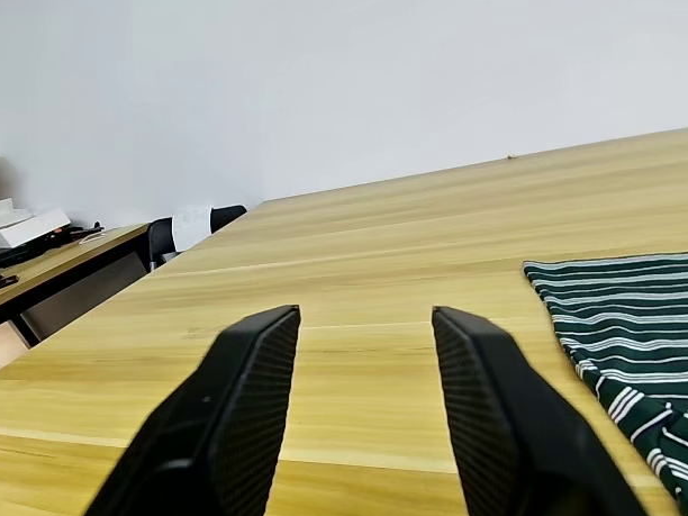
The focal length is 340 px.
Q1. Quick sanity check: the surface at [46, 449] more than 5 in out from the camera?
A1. Yep

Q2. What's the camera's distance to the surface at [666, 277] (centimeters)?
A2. 31.5 cm

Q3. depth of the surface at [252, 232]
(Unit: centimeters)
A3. 75.9 cm

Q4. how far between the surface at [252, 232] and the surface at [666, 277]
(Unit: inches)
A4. 26.8 in

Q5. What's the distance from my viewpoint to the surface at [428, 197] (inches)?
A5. 28.2 in

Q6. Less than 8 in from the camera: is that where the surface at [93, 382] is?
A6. Nope

